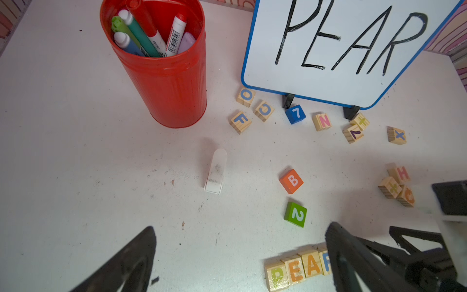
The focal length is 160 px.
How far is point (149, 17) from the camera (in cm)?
19.3
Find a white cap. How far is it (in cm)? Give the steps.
Pixel: (215, 172)
Edge pixels: (211, 192), (222, 149)
Size in the image = √((222 - 211)² + (192 - 149)²) = 44 px
Actual size ≈ 6.4 cm
Depth = focal length · actual size / size in the image = 160 · 6.4 / 44 = 23.3 cm
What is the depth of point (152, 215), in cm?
24.7
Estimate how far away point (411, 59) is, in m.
0.296
